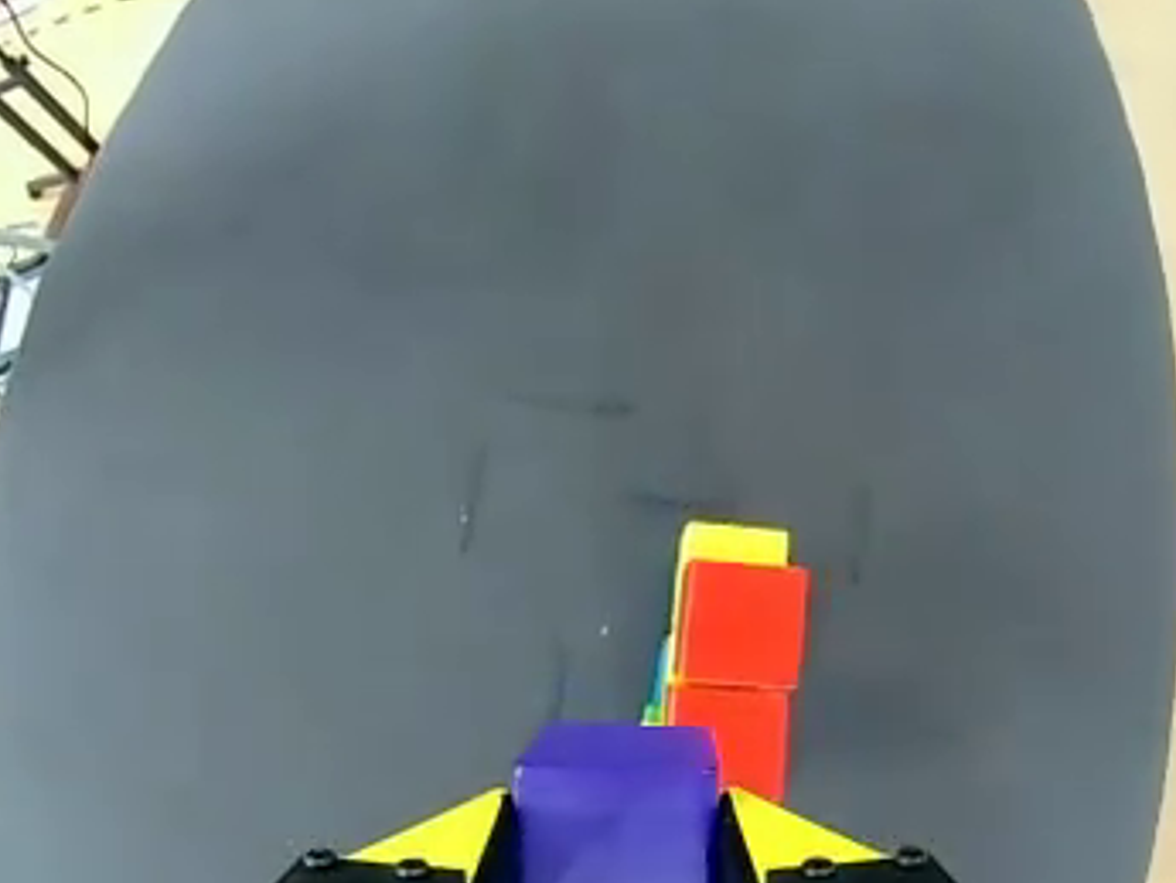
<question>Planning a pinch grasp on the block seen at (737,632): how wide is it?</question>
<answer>0.030 meters</answer>
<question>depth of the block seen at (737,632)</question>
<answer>0.173 meters</answer>
